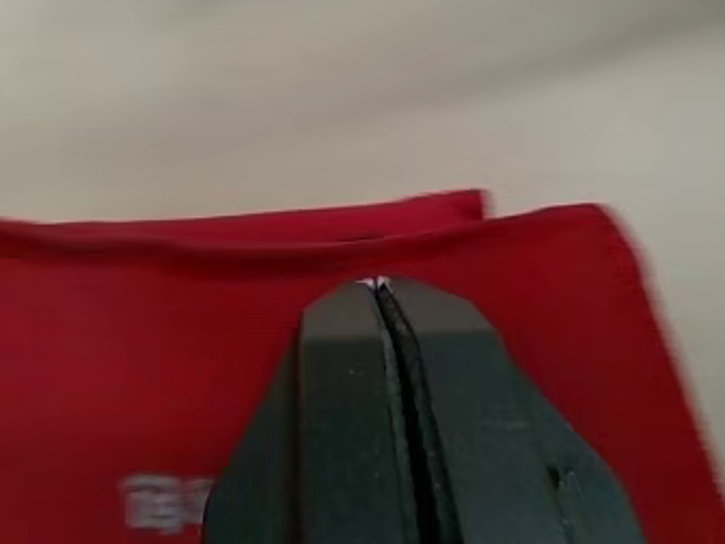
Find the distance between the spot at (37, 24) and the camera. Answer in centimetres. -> 16.2 centimetres.
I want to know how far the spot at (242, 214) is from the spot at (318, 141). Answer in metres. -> 0.021 metres.
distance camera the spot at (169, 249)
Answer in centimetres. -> 11.2 centimetres.
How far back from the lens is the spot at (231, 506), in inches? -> 2.5 inches.
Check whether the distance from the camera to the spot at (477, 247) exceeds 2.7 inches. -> Yes.
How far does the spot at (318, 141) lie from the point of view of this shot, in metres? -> 0.138 metres.
